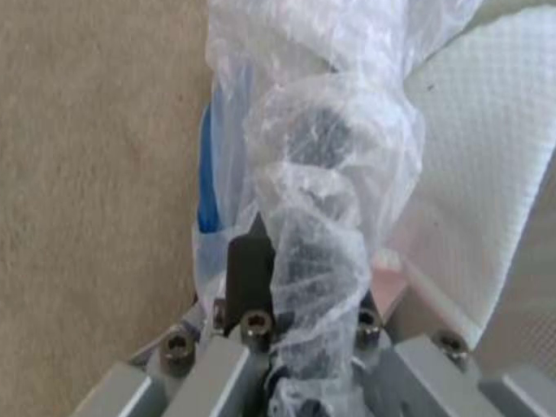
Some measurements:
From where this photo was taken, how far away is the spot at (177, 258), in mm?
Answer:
Around 390 mm.
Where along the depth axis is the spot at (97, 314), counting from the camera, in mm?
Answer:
Around 349 mm.
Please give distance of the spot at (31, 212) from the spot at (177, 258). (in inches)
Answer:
Around 5.3 in.
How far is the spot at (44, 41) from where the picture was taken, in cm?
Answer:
Around 35.5 cm.
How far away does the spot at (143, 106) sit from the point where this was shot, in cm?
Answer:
Around 38.9 cm.
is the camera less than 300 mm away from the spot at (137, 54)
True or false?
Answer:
False.
